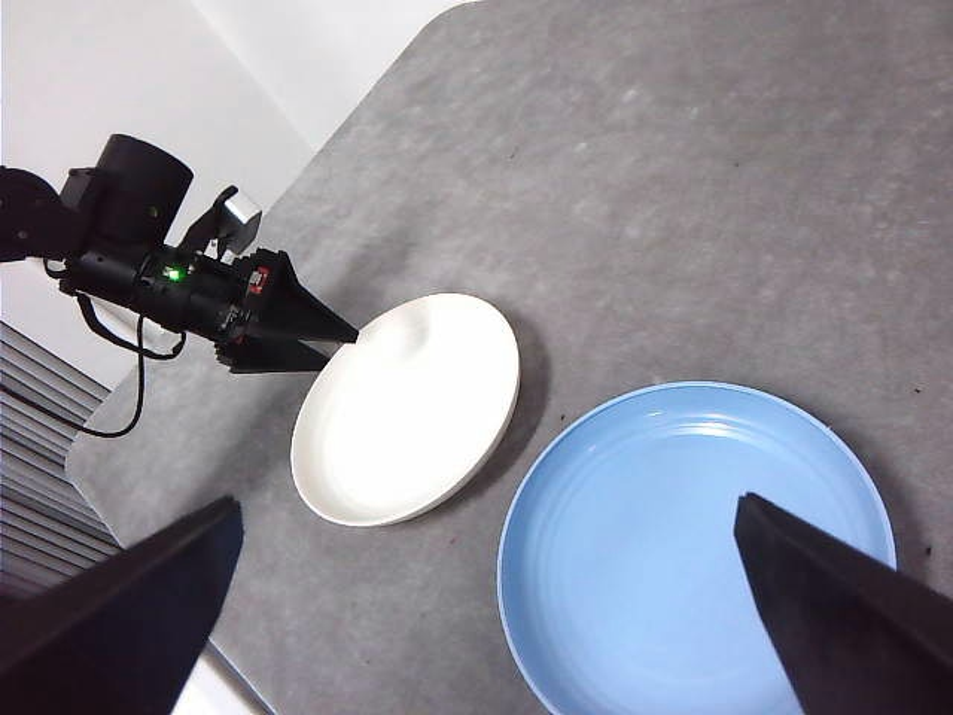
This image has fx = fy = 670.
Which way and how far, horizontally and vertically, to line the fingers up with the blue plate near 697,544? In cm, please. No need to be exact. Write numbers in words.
Eleven centimetres to the right / fifteen centimetres down
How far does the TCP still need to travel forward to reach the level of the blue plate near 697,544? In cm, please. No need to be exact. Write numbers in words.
Nineteen centimetres
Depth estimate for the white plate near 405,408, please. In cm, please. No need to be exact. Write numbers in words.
Fifty-two centimetres
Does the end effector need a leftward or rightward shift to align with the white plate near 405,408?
Left
